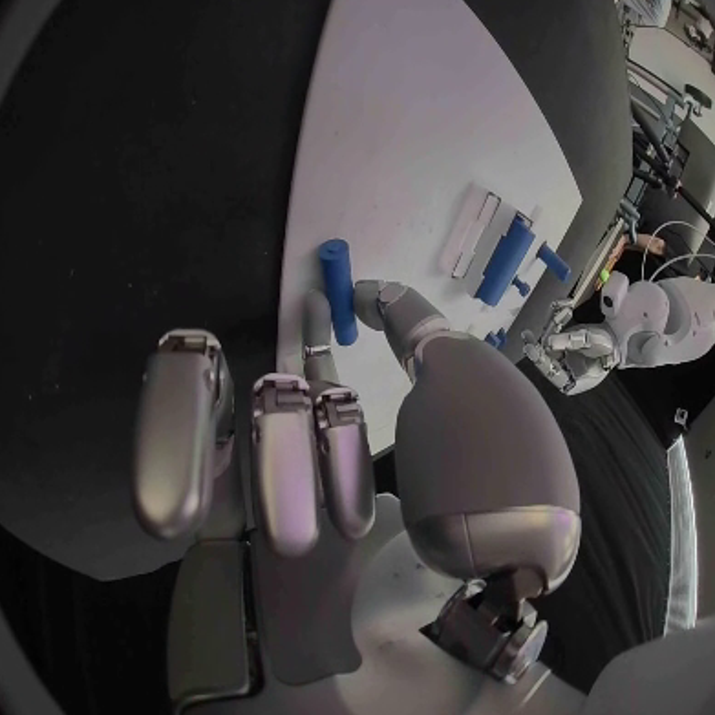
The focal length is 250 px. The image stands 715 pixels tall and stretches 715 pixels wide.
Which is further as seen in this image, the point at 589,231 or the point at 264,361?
the point at 589,231

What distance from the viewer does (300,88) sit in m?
0.070

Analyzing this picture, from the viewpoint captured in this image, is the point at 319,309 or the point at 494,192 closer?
the point at 319,309

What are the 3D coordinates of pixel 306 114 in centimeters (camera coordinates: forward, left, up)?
(7.3, 2.0, 7.2)

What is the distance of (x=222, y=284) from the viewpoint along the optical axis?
103 mm

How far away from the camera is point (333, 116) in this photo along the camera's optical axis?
0.078 meters

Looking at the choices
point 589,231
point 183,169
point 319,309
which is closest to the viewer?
point 183,169

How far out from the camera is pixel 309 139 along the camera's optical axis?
0.080 metres

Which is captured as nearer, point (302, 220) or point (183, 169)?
point (183, 169)

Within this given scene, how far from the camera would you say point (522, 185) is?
0.155 m

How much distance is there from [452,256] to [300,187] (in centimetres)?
12.2

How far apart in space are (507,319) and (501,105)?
272 millimetres

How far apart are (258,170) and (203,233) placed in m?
0.030

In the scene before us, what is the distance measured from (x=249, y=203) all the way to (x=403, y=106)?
74 mm

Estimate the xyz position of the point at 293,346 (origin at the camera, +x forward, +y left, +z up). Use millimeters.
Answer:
(142, 37, 5)

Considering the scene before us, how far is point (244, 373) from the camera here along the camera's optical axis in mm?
141

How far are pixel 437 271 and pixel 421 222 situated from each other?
0.146 ft

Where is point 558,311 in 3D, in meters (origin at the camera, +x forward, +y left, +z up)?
(0.287, -0.298, 0.055)

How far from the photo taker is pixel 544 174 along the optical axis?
0.159m

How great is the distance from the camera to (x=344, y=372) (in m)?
0.186

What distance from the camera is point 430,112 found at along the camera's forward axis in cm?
9.2

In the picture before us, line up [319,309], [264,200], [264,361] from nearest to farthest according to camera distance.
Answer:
[264,200] → [319,309] → [264,361]

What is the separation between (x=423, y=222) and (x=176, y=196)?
12.6cm
